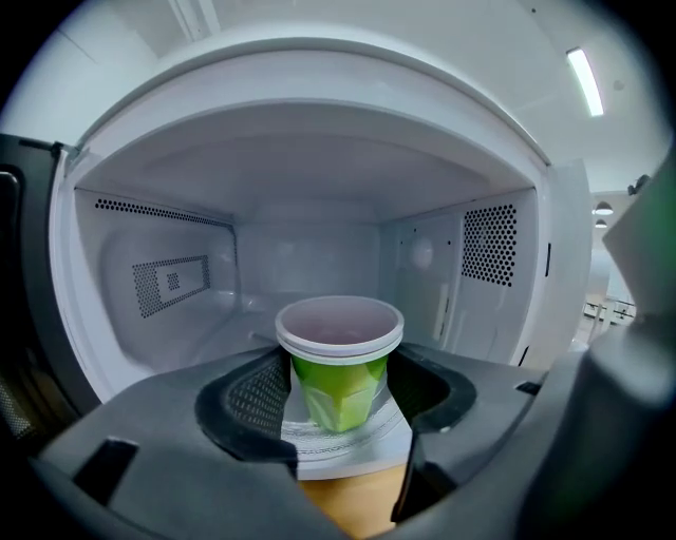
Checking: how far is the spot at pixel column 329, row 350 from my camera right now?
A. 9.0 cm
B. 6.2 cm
B
